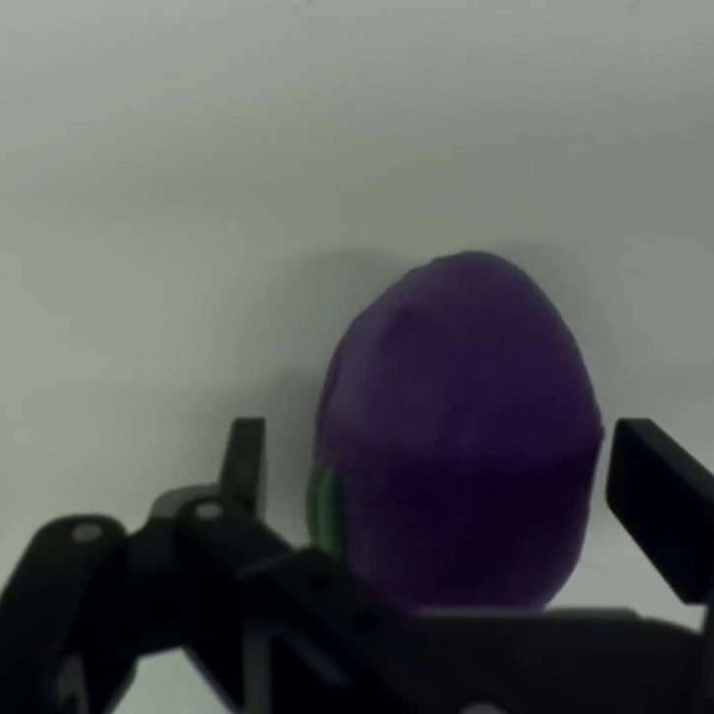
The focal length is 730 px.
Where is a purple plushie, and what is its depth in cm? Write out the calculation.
Position in the image: (461, 429)
Endpoints: (316, 429), (602, 429)
Span in the image = 602 − 316 = 286 px
Real span ≈ 6.1 cm
Depth = focal length × real span / span in the image = 730 × 6.1 / 286 = 15.6 cm
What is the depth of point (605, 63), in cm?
21.1
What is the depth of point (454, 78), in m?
0.212
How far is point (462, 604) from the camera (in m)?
0.146
